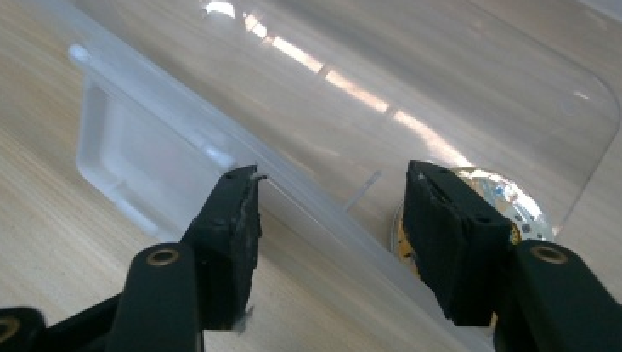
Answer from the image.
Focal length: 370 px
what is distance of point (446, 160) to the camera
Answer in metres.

0.203 m

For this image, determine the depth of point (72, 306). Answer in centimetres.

18.1 cm

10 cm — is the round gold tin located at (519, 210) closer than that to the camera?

no

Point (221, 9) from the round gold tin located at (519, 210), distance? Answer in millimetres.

203 mm

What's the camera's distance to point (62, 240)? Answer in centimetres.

18.9 cm

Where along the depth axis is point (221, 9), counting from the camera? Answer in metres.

0.225 m

